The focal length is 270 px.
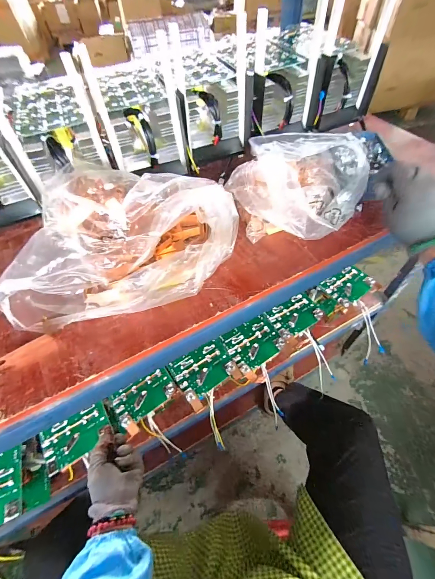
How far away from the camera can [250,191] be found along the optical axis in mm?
400

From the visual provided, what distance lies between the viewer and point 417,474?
108.1 cm

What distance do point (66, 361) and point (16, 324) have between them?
0.280 feet

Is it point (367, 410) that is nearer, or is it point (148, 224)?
point (148, 224)

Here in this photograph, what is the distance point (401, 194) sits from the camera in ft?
1.182

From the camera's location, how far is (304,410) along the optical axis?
2.218 feet

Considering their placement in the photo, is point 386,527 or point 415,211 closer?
point 415,211

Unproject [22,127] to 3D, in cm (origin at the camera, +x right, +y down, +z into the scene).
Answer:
(-30.6, -25.5, 42.9)

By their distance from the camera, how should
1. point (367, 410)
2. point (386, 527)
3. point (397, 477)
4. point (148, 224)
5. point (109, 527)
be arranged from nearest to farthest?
point (148, 224)
point (109, 527)
point (386, 527)
point (397, 477)
point (367, 410)

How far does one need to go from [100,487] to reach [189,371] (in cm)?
24.5

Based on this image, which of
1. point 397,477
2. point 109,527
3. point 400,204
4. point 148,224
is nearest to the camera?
point 148,224

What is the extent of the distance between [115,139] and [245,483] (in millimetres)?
1171

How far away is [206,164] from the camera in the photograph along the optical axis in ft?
1.859

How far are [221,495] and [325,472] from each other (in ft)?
2.055

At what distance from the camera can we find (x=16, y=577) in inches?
35.29

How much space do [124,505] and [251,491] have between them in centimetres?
75.7

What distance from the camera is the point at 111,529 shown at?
16.24 inches

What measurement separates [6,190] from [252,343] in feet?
1.768

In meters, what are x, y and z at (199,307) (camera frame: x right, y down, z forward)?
(-0.025, 0.024, 0.376)

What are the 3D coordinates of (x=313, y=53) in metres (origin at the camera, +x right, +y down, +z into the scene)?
(0.169, -0.417, 0.482)

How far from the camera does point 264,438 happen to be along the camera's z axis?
43.39 inches

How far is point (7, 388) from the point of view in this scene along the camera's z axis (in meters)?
0.324

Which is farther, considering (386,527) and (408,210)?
(386,527)
